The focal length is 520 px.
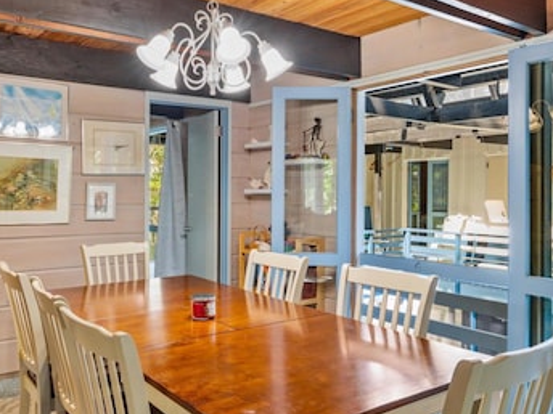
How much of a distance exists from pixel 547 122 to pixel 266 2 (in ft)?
5.41

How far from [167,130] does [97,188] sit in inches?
69.8

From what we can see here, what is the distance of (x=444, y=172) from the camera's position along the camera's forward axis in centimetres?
570

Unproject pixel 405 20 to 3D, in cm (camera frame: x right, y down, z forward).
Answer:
(81, -120, 344)

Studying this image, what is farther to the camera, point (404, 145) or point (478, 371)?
point (404, 145)

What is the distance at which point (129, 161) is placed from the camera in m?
3.99

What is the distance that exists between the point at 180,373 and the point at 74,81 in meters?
2.89

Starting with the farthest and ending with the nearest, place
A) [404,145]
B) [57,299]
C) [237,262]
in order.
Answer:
[404,145] > [237,262] > [57,299]

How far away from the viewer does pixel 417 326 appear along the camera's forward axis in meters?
2.14

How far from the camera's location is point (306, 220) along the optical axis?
13.2ft

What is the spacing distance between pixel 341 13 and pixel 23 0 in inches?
73.2

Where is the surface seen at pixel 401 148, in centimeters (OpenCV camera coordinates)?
(142, -70, 633)

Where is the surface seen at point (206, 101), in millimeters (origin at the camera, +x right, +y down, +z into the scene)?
(-630, -928, 4482)

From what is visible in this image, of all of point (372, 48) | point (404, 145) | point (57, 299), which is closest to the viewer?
point (57, 299)

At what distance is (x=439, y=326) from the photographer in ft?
13.1

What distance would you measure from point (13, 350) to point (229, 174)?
2291 millimetres

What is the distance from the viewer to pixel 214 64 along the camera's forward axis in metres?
2.35

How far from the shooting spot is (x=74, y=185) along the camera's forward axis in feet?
12.2

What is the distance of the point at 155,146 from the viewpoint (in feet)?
19.2

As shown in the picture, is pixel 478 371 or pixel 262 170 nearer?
pixel 478 371

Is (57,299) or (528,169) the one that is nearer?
(57,299)

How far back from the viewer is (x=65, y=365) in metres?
1.63

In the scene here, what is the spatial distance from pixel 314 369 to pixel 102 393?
633 mm
